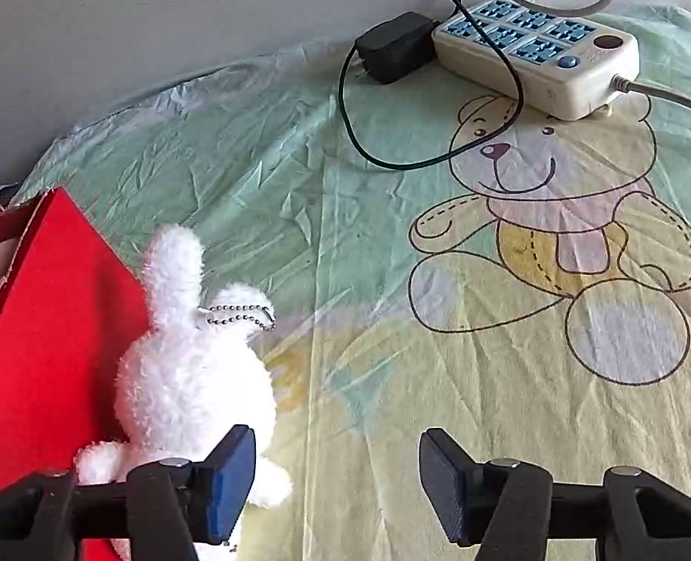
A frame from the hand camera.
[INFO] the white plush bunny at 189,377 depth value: 23.5 centimeters
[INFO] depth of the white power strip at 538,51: 37.1 centimeters
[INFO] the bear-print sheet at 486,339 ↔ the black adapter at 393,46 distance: 28.5 centimeters
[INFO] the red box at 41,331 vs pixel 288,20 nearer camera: The red box at 41,331
